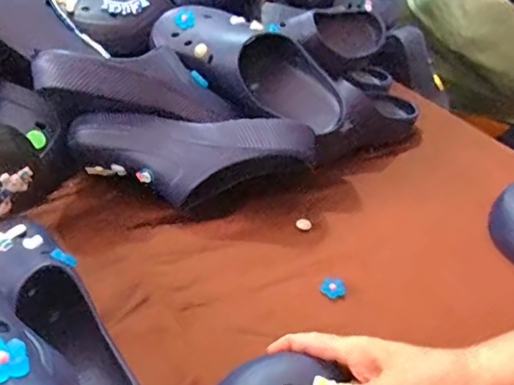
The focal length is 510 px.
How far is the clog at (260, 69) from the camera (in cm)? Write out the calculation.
Edge pixels: (155, 21), (344, 116)
Real span ~ 26.7 cm
Span in the image = sqrt((344 - 155)**2 + (116 - 21)**2) = 212 px
Depth = focal length * real span / span in the image = 510 * 26.7 / 212 = 64.2 cm
